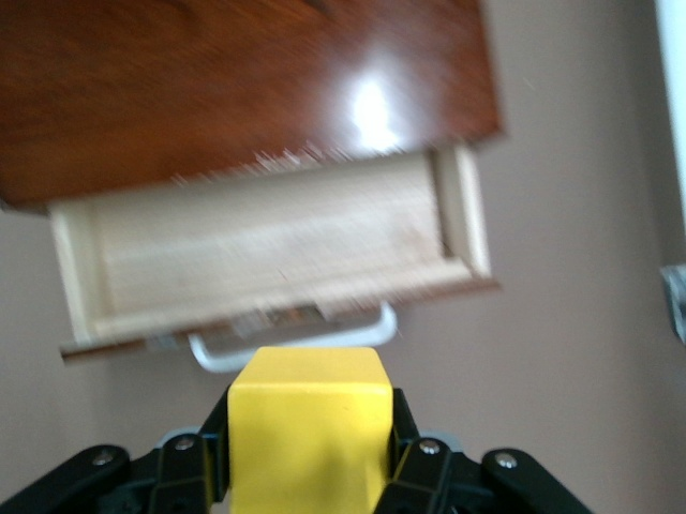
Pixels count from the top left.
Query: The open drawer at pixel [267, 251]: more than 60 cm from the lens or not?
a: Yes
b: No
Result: b: No
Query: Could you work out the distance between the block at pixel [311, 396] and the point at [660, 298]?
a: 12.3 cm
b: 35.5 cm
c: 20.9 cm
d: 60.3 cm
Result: d: 60.3 cm
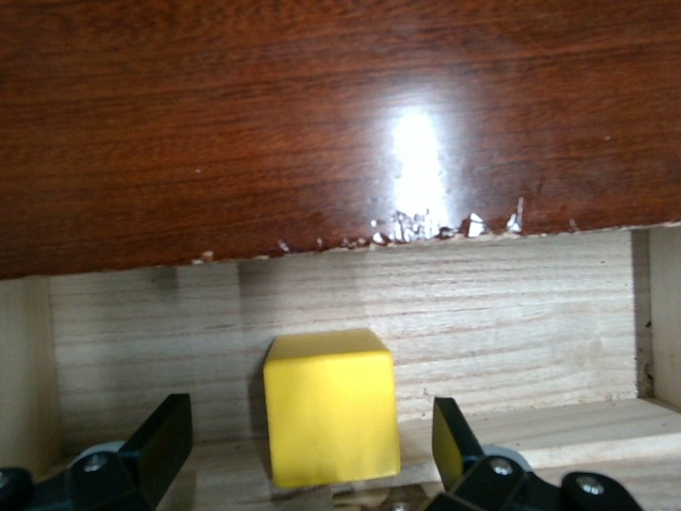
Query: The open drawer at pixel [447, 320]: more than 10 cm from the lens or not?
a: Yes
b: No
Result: a: Yes
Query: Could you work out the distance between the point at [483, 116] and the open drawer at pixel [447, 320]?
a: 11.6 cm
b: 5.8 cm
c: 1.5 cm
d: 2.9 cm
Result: a: 11.6 cm
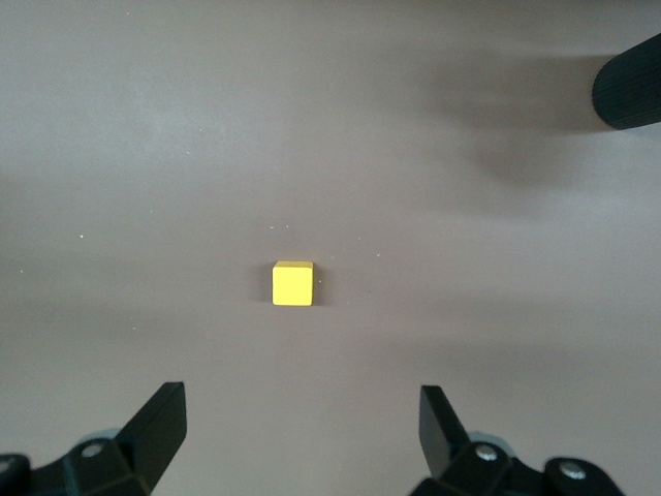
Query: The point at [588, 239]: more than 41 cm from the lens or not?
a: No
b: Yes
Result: b: Yes
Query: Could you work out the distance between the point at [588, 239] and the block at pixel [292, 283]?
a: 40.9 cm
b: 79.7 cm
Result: a: 40.9 cm
